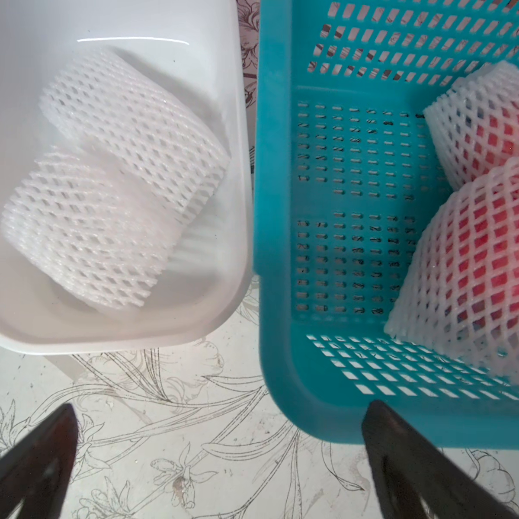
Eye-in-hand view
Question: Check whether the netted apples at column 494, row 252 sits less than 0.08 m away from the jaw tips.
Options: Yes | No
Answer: No

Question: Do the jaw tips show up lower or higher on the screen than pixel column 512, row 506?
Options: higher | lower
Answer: higher

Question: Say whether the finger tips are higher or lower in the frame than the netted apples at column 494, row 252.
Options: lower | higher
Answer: lower

